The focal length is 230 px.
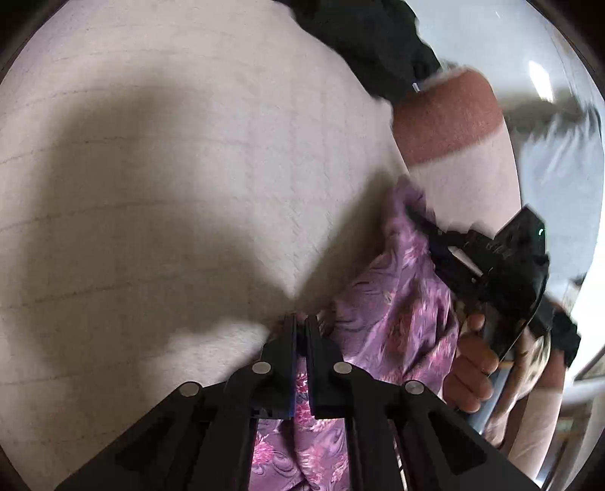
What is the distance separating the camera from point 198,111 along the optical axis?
0.092 meters

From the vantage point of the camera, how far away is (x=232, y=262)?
4.19 inches

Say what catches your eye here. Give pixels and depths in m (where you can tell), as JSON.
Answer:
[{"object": "quilted bed", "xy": [170, 170], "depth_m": 0.086}, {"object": "purple floral garment", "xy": [401, 302]}]

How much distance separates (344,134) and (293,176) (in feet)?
0.262

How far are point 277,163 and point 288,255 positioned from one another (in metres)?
0.053

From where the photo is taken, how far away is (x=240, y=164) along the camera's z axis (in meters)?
0.110

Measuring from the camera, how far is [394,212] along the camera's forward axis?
167 millimetres

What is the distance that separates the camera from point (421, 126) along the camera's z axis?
0.894ft

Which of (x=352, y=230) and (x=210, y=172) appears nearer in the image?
(x=210, y=172)

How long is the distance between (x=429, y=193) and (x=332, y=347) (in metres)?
0.348

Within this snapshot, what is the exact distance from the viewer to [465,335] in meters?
0.131

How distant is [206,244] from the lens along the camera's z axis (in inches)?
3.85

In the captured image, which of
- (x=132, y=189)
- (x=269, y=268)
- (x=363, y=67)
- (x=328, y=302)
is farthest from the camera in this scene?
(x=363, y=67)

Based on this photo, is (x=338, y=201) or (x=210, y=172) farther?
(x=338, y=201)

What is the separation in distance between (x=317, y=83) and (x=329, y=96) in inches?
0.65

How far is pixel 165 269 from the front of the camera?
0.278 ft

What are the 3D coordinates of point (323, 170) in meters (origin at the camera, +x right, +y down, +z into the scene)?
(0.017, -0.062, 0.152)

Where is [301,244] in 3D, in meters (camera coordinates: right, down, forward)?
(0.002, -0.009, 0.136)
